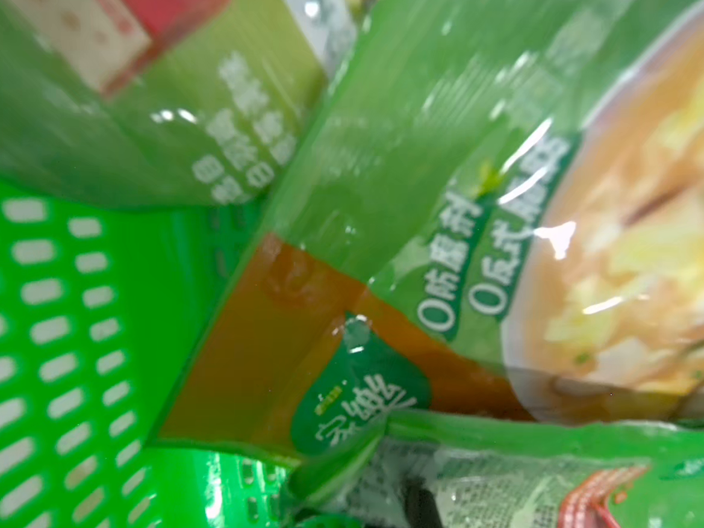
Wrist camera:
* **the condiment packets at x=643, y=215 camera distance:** 2.4 in
* **dist the condiment packets at x=643, y=215 to the spot at pixel x=488, y=5:** 1.5 in
* **3D distance between the spot at pixel x=382, y=436 and the spot at pixel x=6, y=312:** 2.7 in
